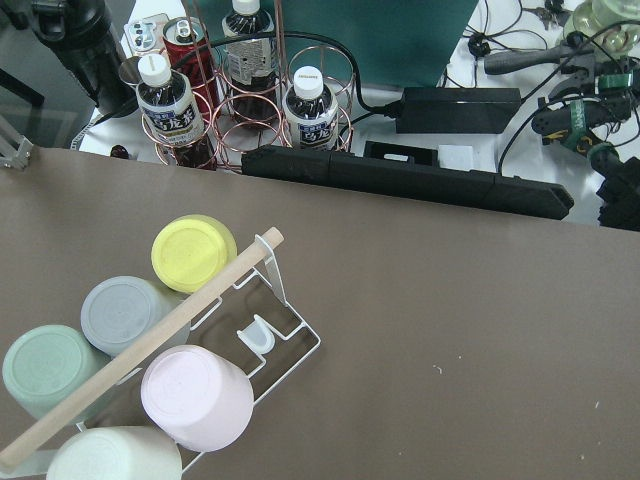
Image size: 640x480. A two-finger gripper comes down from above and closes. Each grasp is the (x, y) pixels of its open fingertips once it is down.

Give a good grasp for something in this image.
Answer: [[241, 362], [281, 324]]

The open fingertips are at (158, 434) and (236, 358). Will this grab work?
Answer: Yes

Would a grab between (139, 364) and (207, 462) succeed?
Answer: No

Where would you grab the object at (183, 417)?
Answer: [[142, 425], [244, 358]]

